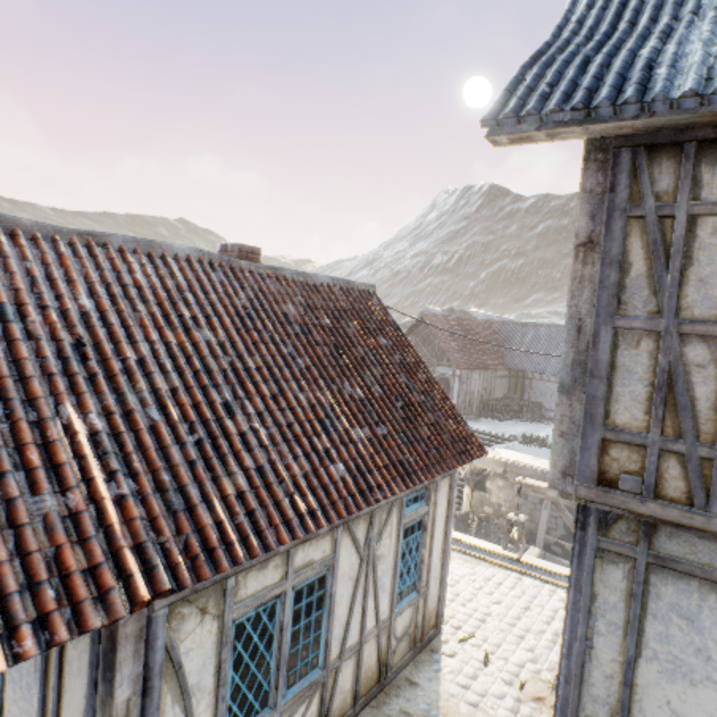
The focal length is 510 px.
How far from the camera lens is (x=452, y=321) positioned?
3201 cm

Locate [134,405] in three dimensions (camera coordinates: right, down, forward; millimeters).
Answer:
(-2157, 454, 5240)

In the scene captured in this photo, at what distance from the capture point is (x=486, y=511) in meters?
21.0

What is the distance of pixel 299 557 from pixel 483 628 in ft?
16.9

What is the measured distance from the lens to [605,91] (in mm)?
3535

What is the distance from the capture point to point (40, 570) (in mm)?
3845

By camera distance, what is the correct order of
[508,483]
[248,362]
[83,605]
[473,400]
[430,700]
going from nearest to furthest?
[83,605] < [248,362] < [430,700] < [508,483] < [473,400]

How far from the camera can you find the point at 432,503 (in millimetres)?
8086

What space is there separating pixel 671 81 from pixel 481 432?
23771 mm

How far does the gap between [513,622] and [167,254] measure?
854 centimetres

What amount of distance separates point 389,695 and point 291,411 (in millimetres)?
4382

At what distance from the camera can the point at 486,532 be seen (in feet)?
63.6

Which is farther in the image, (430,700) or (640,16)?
(430,700)

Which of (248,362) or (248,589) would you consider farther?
(248,362)

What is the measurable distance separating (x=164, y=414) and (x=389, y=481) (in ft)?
10.0

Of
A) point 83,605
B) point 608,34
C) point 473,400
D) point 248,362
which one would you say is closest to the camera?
point 83,605

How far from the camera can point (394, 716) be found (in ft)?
22.8

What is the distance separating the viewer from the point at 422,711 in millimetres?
7050

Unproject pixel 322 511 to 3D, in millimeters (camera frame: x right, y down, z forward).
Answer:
(-376, 1746, 5908)

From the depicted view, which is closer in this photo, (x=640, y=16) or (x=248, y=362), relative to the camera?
(x=640, y=16)

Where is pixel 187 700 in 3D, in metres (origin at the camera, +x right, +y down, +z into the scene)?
(-1.46, 2.98, 4.68)

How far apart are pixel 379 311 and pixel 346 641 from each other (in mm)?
6022

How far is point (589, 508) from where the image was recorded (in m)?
4.59
